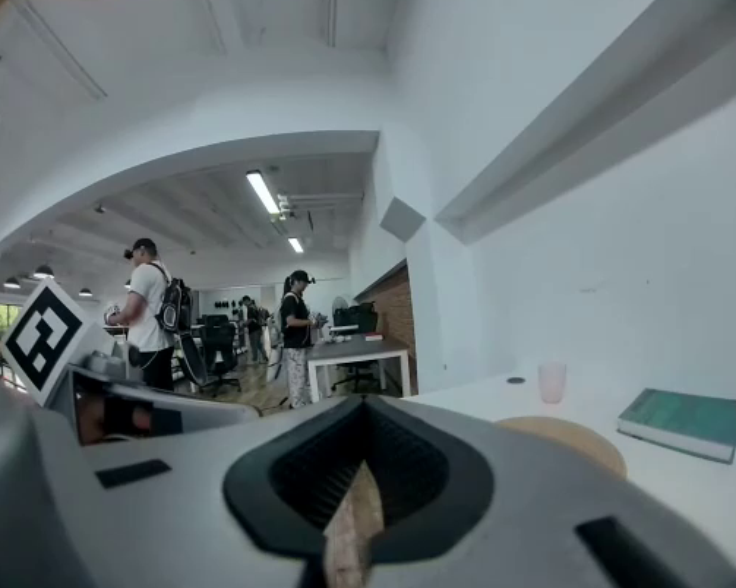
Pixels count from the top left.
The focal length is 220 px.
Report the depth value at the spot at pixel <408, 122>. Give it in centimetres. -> Around 108.6 centimetres.
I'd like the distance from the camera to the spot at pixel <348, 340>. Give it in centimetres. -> 232.8 centimetres or so.
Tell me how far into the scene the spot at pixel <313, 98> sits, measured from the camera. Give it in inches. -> The depth is 43.7 inches.
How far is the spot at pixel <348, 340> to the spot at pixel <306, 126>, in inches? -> Best guess: 76.8 inches.
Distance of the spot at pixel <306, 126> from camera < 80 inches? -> Yes.
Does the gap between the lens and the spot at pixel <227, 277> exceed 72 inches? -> Yes.
